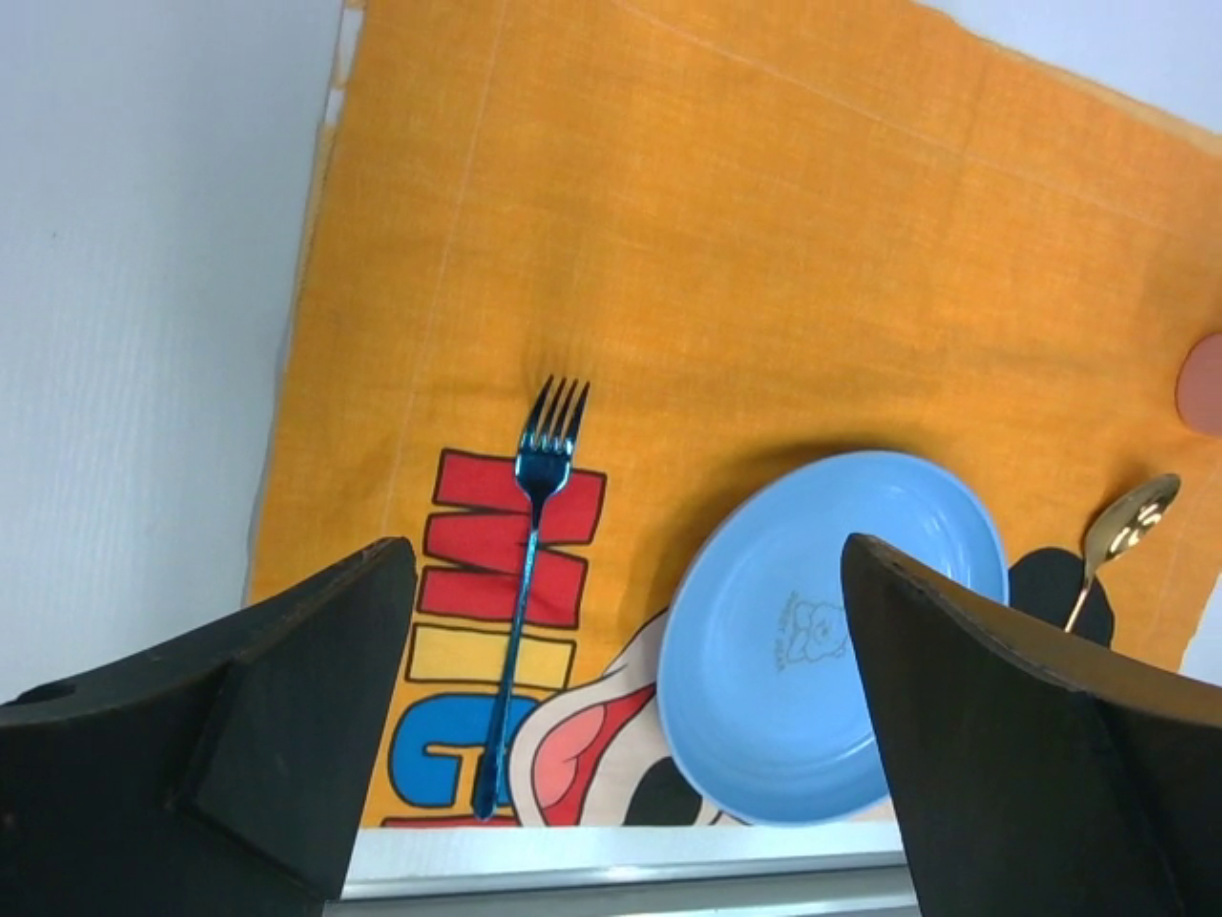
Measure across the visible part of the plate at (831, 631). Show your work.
Actual span ~ 19.7 cm
Edges: (714, 804), (925, 458)
Span in pixels = sqrt((925 - 714)**2 + (804 - 458)**2) = 405 px
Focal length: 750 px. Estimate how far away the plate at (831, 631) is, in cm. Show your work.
Depth = focal length * actual span / span in pixels = 750 * 19.7 / 405 = 36.5 cm
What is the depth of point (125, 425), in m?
0.272
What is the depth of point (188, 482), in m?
0.283
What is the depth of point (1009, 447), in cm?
40.2
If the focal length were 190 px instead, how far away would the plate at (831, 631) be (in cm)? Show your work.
Depth = focal length * actual span / span in pixels = 190 * 19.7 / 405 = 9.2 cm
